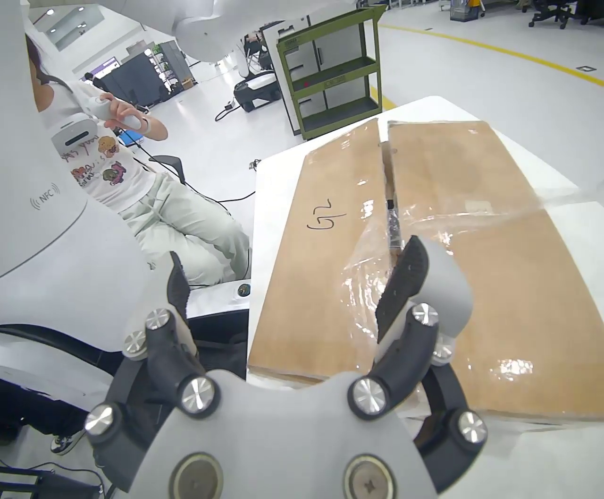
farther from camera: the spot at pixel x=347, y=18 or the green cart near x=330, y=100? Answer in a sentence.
The farther one is the green cart near x=330, y=100.
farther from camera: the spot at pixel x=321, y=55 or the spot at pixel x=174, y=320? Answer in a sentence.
The farther one is the spot at pixel x=321, y=55.
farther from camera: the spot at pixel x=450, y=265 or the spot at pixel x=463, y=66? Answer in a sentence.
The farther one is the spot at pixel x=463, y=66.
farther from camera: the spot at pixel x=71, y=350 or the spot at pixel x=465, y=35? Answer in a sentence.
The farther one is the spot at pixel x=465, y=35.
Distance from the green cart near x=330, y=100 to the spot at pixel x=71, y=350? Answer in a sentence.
My estimate is 2.23 metres.
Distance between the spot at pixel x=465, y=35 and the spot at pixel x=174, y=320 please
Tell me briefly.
Just about 4.07 metres.
